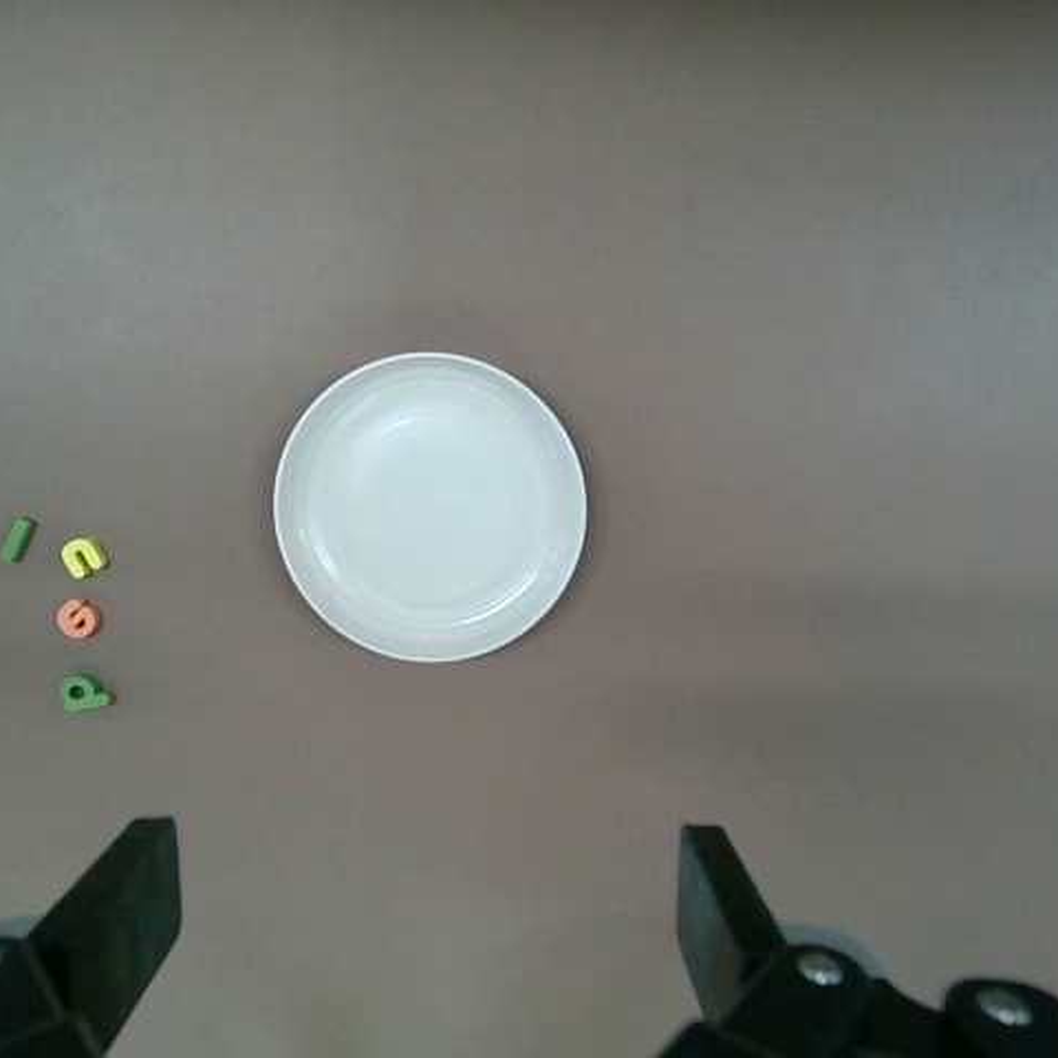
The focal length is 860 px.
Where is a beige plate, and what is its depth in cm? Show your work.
Pixel: (433, 508)
Opposite edges: (274, 508), (587, 508)
Span in the image = 587 − 274 = 313 px
Physical span ≈ 19.9 cm
Depth = focal length × physical span / span in the image = 860 × 19.9 / 313 = 54.7 cm
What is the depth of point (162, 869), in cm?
14.3
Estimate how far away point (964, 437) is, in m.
0.549
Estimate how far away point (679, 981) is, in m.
0.613
